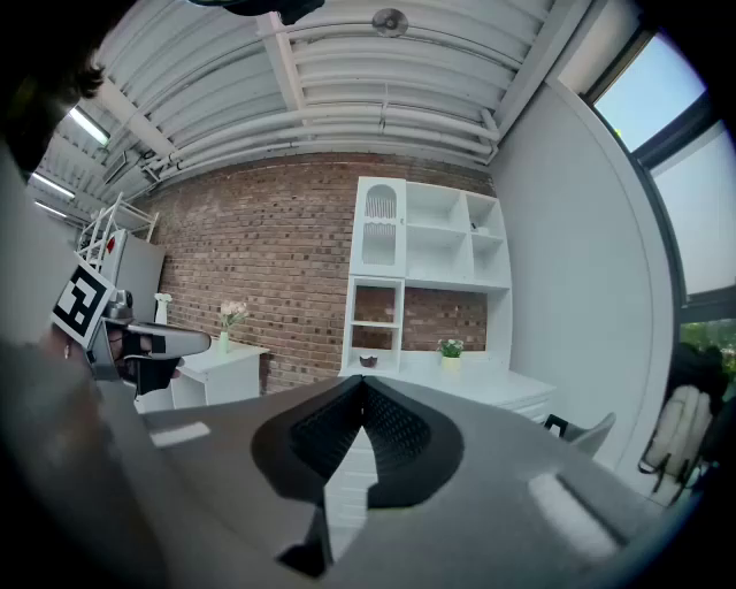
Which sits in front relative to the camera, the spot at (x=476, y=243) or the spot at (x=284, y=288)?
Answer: The spot at (x=476, y=243)
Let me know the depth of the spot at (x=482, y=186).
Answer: 1333 millimeters
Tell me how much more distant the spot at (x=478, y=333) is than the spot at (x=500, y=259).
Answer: 215 millimeters
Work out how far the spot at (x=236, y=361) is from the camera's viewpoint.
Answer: 777 millimeters
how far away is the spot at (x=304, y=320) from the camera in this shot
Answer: 1172 millimeters
